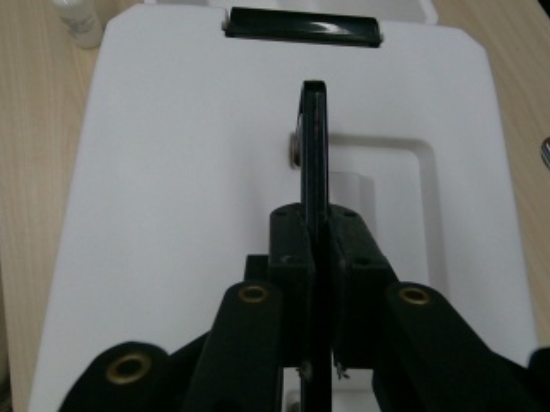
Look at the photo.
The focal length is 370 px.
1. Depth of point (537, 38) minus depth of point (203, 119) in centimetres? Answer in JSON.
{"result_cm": 28.2}
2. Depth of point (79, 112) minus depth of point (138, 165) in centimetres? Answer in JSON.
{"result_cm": 20.6}
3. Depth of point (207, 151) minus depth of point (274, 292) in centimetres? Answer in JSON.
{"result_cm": 7.1}
